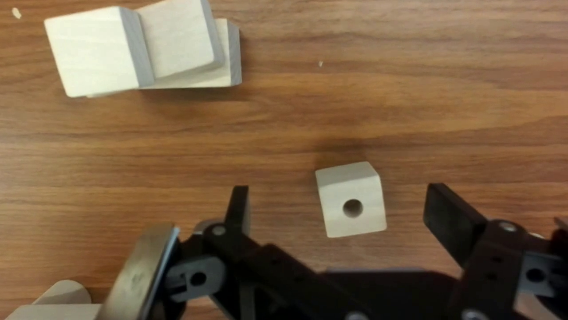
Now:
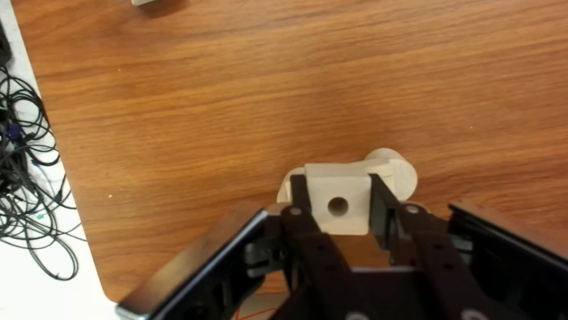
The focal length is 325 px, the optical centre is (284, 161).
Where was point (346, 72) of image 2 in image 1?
[104, 192]
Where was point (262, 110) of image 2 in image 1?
[20, 214]
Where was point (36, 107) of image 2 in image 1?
out of view
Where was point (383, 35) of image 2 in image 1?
[140, 163]
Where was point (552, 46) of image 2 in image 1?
[299, 203]
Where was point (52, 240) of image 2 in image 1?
out of view
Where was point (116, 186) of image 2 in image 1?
out of view
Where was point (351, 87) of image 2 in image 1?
[110, 207]
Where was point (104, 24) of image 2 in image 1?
out of view
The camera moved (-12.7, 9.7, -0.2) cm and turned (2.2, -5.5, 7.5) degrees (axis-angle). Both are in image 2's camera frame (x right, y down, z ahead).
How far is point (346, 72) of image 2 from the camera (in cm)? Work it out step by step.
Same point in image 1: (104, 192)
Lens distortion: small
Corrected for the turn = (104, 192) rotated by (-2.2, 5.5, -7.5) degrees = (148, 223)
Disparity in x = 148 - 346 = -198 px
Pixels from centre = 148 - 284 = -136 px
Depth = (focal length * move right - pixels from centre * move ahead) / disparity = (325 * (-12.7) - (-136) * (-0.2)) / (-198) = (-4127.5 - 27.2) / (-198) = -4154.7 / (-198) = 21.0 cm
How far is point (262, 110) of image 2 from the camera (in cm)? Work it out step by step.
Same point in image 1: (20, 214)
Lens distortion: small
Corrected for the turn = (20, 214) rotated by (-2.2, 5.5, -7.5) degrees = (75, 253)
Disparity in x = 75 - 262 = -187 px
Pixels from centre = 75 - 284 = -209 px
Depth = (focal length * move right - pixels from centre * move ahead) / disparity = (325 * (-12.7) - (-209) * (-0.2)) / (-187) = (-4127.5 - 41.8) / (-187) = -4169.3 / (-187) = 22.3 cm
